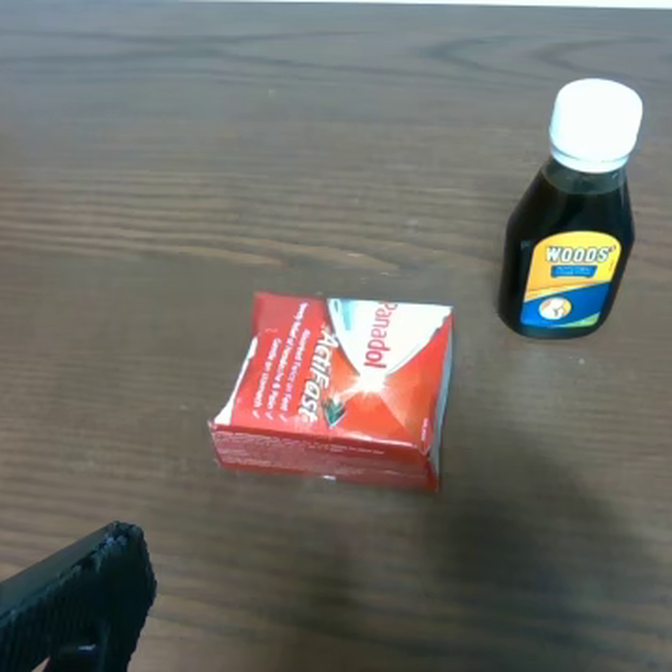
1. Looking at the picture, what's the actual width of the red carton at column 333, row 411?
7.7 cm
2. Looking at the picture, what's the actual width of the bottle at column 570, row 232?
4.5 cm
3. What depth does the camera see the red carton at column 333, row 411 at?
21.9 cm
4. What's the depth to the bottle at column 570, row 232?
23.4 cm
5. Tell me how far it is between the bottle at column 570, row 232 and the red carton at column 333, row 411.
11.3 cm
